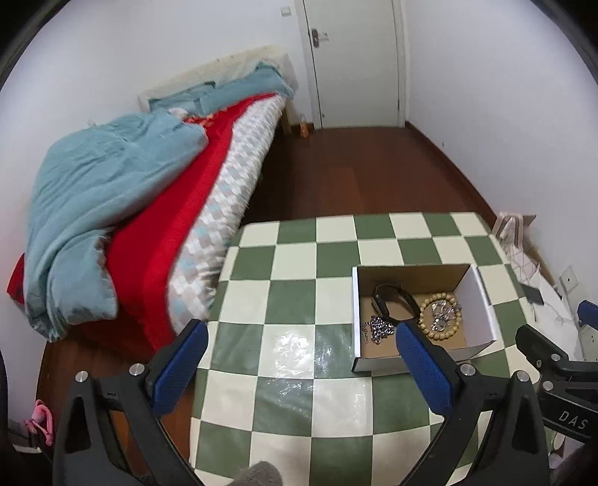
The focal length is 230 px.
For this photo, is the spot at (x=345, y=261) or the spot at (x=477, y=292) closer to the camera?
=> The closer one is the spot at (x=477, y=292).
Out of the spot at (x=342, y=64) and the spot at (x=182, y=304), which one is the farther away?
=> I'd go with the spot at (x=342, y=64).
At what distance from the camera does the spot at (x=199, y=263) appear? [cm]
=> Somewhere near 41 centimeters.
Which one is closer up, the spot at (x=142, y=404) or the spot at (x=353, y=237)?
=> I'd say the spot at (x=142, y=404).
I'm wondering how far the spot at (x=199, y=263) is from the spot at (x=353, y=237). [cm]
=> That's roughly 30 centimeters.
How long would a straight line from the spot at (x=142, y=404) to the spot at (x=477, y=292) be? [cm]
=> About 34 centimeters apart.
